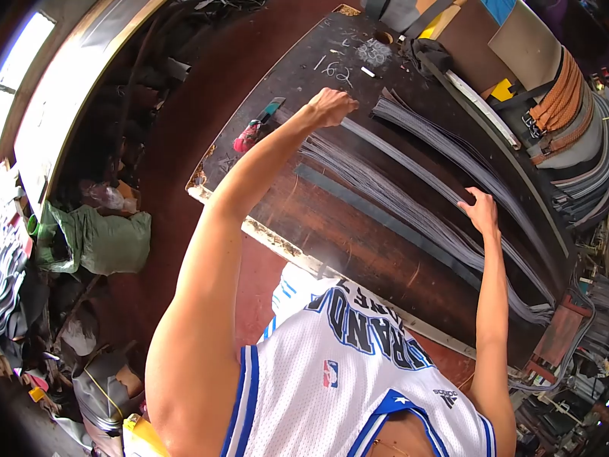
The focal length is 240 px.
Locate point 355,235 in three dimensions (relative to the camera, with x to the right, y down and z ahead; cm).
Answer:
(12.3, 1.8, 56.4)

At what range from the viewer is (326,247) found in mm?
563

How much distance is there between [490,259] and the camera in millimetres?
384

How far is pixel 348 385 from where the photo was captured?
0.187m

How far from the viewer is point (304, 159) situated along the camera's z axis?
0.547 metres

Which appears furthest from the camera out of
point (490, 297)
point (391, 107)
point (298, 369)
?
point (391, 107)

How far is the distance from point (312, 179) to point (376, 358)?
418 mm

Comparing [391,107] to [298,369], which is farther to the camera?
[391,107]

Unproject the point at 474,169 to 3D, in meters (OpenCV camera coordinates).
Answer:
(0.475, -0.169, 0.517)

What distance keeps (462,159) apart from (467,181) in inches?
3.41

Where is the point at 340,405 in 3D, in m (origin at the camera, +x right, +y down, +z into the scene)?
(0.028, 0.156, 0.162)

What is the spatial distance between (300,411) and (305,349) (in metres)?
0.072

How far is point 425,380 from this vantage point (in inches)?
8.76

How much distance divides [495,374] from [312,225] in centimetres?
49.5

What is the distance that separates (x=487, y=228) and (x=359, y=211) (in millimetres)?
319

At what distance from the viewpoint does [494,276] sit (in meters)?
0.355

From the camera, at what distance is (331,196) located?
1.818 ft

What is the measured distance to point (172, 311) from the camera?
17.6 centimetres

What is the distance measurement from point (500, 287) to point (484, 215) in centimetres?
17.6

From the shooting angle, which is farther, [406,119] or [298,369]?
[406,119]

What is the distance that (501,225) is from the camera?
0.540 m

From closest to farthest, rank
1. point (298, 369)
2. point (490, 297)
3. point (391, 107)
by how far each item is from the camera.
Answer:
point (298, 369)
point (490, 297)
point (391, 107)
